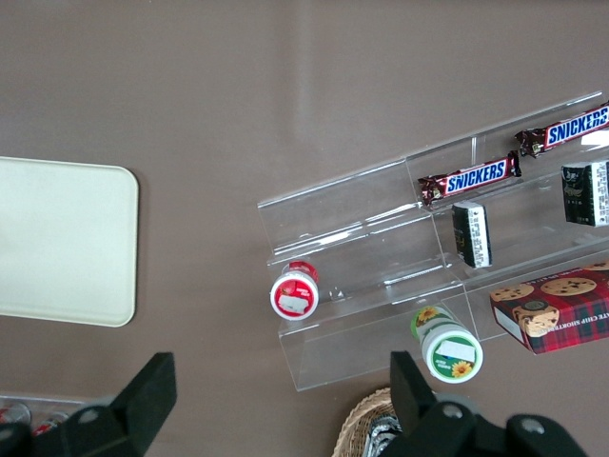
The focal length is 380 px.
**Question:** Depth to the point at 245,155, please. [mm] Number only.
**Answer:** 575

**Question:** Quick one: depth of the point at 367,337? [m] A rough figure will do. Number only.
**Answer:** 0.52

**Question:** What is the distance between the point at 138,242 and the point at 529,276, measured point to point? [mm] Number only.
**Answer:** 581

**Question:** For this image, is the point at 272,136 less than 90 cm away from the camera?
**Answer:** Yep.

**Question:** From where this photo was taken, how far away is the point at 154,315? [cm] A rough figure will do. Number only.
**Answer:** 61

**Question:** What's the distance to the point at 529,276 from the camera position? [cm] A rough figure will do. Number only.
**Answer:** 52

